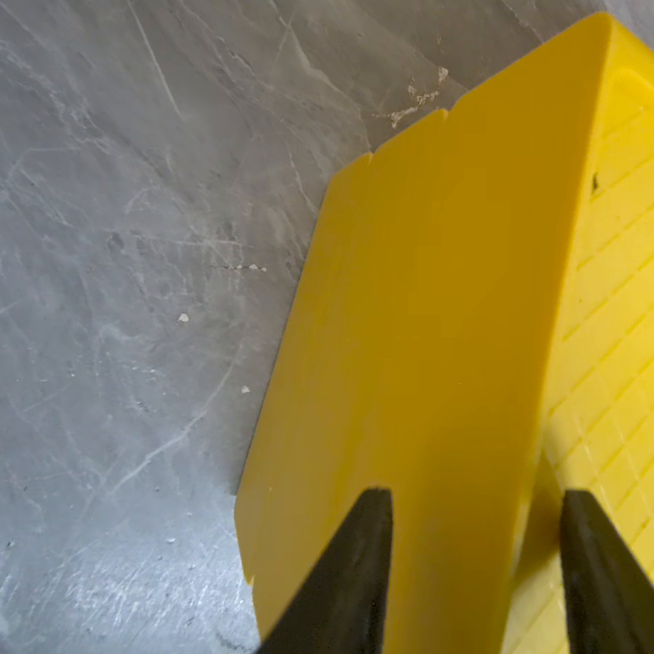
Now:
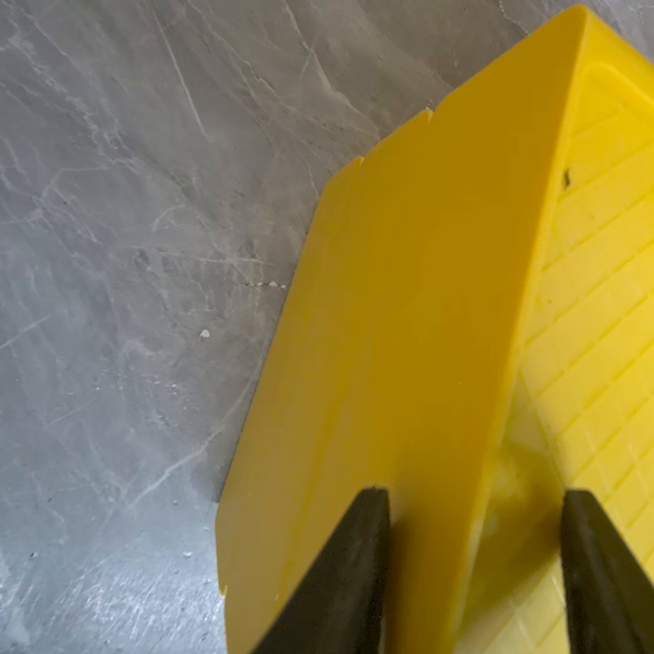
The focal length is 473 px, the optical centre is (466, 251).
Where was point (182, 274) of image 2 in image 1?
[158, 257]
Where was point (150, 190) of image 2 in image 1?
[122, 171]
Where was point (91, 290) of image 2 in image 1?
[62, 274]
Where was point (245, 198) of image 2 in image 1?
[222, 179]
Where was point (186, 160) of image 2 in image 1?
[160, 139]
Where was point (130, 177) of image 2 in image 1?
[101, 157]
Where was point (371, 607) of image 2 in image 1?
on the gripper
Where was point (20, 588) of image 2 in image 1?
out of view
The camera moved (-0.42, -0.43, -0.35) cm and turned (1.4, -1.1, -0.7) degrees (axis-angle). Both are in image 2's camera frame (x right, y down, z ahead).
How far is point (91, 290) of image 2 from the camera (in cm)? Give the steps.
Match in image 1: (62, 274)
Lens distortion: small
Corrected for the turn = (62, 274) rotated by (-1.4, 1.1, 0.7) degrees = (77, 280)
Disparity in x = 77 - 91 = -14 px
Pixels from centre = 77 - 466 = -389 px
Depth = (focal length · move right - pixels from centre · move ahead) / disparity = (473 · (-0.42) - (-389) · (-0.35)) / (-14) = (-198.66 - 136.15) / (-14) = -334.81 / (-14) = 23.9 cm
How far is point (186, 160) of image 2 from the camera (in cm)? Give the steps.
Match in image 1: (160, 139)
Lens distortion: small, but non-square pixels can throw off triangulation
Estimated depth ≈ 25.4 cm
